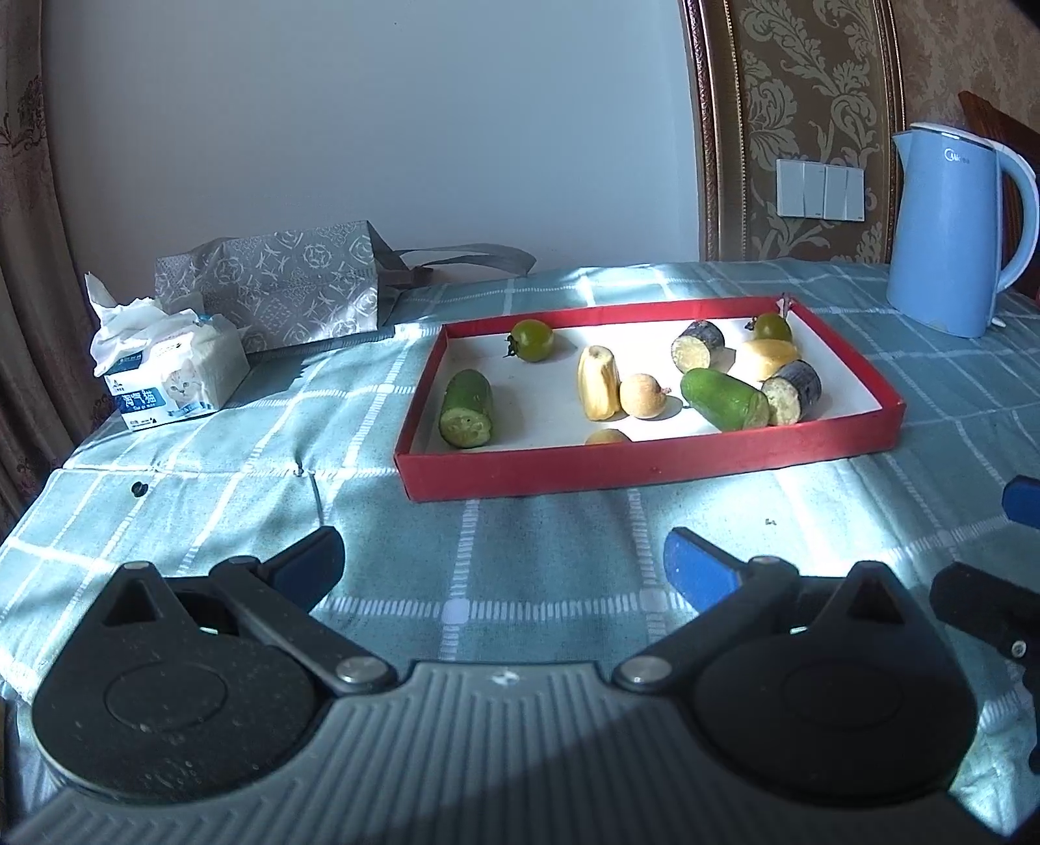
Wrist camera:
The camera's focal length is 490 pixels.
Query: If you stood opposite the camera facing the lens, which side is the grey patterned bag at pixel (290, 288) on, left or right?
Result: Right
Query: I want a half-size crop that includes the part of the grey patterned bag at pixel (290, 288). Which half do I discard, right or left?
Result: Right
